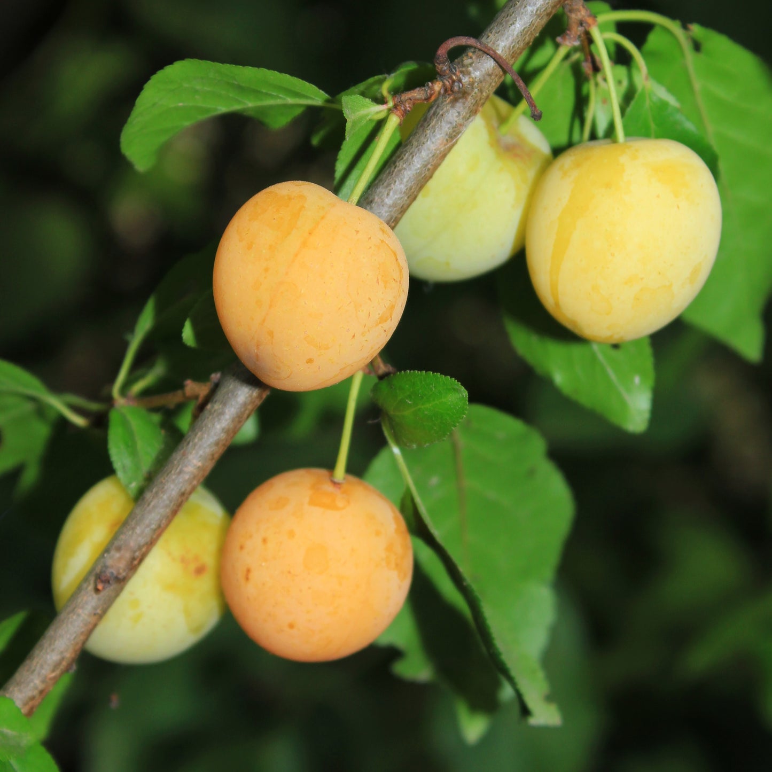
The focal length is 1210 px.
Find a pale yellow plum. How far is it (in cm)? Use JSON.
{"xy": [307, 286], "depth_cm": 17.8}
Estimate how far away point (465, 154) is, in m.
0.218
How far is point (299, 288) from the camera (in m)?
0.178
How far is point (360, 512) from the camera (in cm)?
20.7
